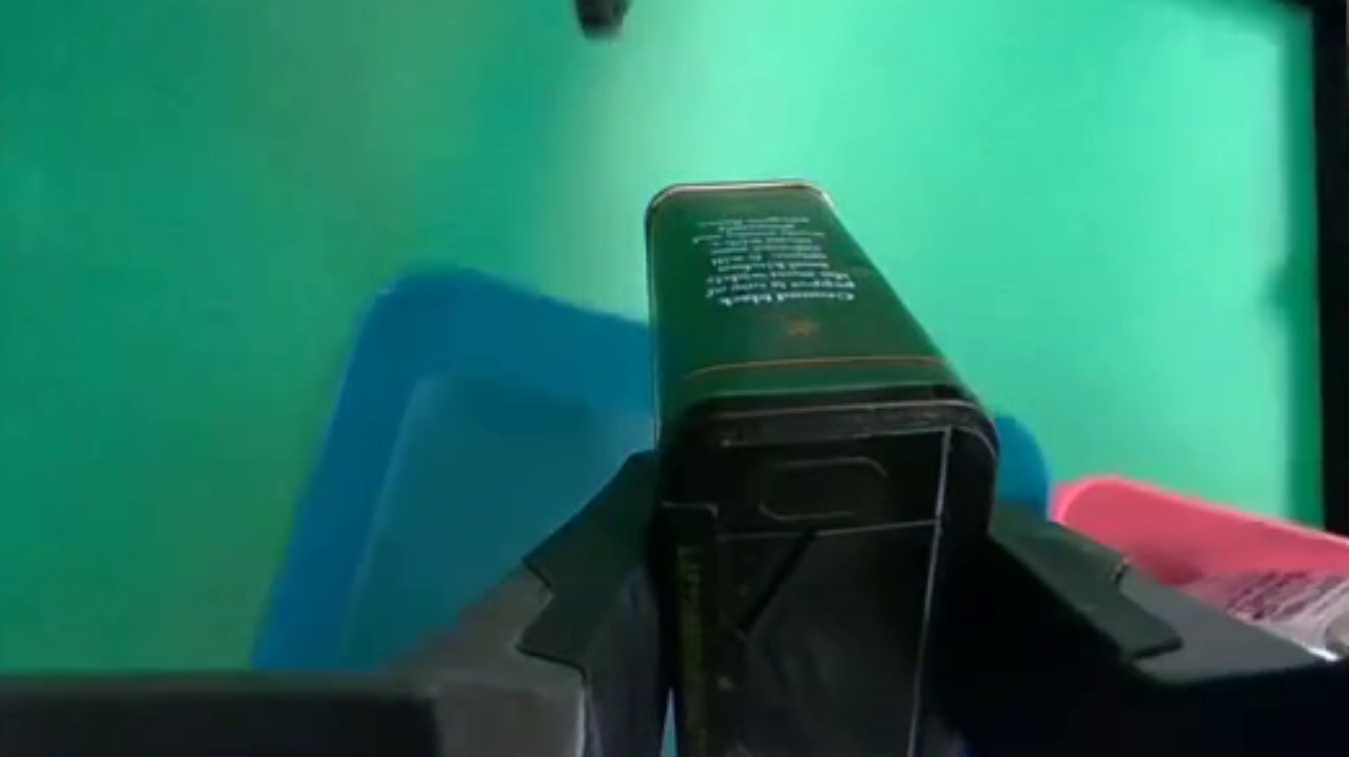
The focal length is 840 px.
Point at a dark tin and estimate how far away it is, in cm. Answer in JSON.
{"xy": [828, 445], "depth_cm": 7.5}
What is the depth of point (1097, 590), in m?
0.07
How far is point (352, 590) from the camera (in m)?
0.23
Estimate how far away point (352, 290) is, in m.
0.26
